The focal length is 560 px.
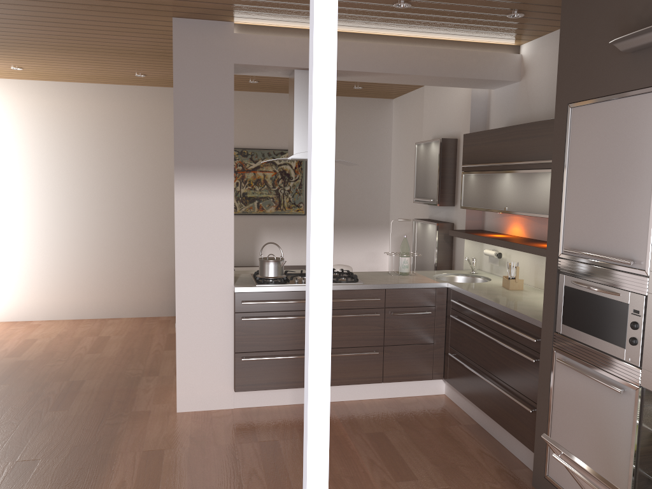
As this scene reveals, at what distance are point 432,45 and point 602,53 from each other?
5.77 ft

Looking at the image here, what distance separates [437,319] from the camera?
427cm

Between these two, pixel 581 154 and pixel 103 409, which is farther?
pixel 103 409

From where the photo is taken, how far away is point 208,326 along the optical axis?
3983 millimetres

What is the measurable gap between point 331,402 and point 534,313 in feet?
5.60

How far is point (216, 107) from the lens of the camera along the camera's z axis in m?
3.83

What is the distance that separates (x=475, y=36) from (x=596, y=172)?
186 centimetres

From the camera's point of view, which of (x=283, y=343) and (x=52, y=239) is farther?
(x=52, y=239)

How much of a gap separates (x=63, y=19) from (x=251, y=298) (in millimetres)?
2275

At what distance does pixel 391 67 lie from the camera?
13.3ft

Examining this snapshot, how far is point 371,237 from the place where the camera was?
7253 mm

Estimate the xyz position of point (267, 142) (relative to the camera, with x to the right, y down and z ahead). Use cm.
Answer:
(-71, -124, 683)

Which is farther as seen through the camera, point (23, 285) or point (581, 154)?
point (23, 285)

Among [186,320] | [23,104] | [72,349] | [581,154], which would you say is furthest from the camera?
[23,104]

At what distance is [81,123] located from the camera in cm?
637

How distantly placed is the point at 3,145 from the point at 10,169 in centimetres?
27

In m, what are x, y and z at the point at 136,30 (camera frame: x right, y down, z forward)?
(-1.36, -1.54, 4.06)

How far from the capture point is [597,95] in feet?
8.47

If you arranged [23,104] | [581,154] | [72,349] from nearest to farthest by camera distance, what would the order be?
[581,154], [72,349], [23,104]

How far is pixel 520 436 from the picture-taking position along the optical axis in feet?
10.8

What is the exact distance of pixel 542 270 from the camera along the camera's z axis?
159 inches

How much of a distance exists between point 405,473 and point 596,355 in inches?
50.4

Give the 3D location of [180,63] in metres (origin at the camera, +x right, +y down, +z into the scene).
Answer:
(-0.97, -1.20, 3.75)
